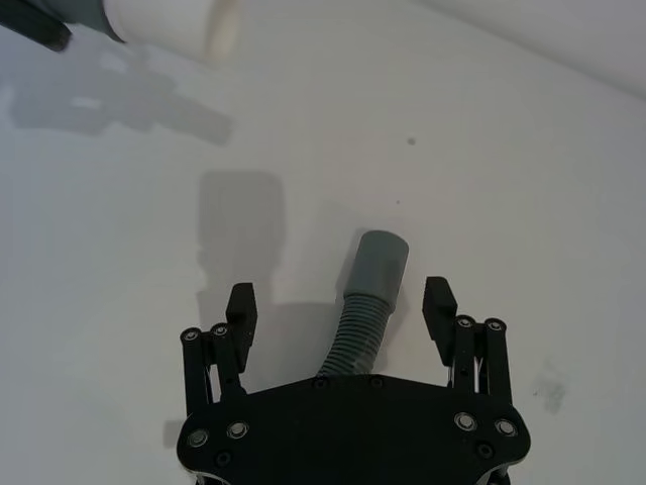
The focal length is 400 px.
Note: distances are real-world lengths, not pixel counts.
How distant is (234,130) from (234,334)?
0.532ft

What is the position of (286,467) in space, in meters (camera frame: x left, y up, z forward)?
(0.009, -0.052, 0.091)

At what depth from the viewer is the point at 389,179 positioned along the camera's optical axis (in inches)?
10.35

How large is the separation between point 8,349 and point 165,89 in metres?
0.184

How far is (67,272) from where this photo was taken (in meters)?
0.218

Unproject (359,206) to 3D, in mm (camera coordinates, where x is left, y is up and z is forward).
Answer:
(-22, 23, 252)

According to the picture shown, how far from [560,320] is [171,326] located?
0.730 ft

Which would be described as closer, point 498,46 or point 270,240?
point 270,240

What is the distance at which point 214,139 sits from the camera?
26.2 centimetres

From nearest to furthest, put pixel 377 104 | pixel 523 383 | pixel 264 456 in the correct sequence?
pixel 264 456 < pixel 523 383 < pixel 377 104

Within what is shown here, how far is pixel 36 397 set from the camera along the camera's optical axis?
19.4cm

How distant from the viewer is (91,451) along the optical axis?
0.611 ft

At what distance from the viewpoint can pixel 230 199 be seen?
0.246 meters

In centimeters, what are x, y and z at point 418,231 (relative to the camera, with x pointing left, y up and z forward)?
(-5.8, 0.7, 24.9)

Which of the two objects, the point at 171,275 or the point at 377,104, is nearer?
the point at 171,275

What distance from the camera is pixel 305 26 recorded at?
31.3cm

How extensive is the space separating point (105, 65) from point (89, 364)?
20.5cm

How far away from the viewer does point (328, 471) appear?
9.0 cm

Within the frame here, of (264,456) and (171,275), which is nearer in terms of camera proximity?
(264,456)

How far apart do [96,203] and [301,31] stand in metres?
0.200

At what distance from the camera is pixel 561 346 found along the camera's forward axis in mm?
226

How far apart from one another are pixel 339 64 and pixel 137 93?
0.147 m

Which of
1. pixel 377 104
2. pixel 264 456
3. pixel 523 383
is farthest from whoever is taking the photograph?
pixel 377 104
